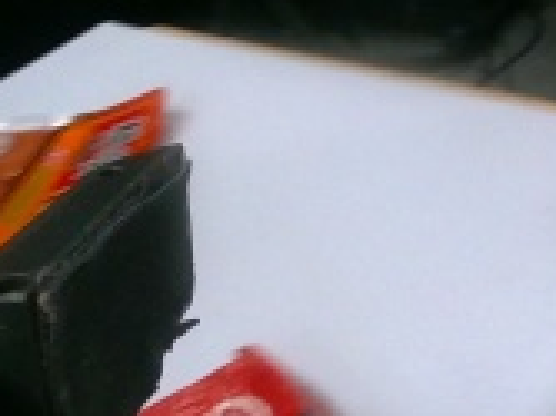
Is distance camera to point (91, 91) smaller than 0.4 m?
Nope
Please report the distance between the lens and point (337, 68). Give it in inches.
22.8 in
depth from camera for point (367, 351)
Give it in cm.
35.3 cm
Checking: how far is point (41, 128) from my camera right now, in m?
0.575 m
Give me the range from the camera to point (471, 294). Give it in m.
0.363 m
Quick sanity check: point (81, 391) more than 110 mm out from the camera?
Nope
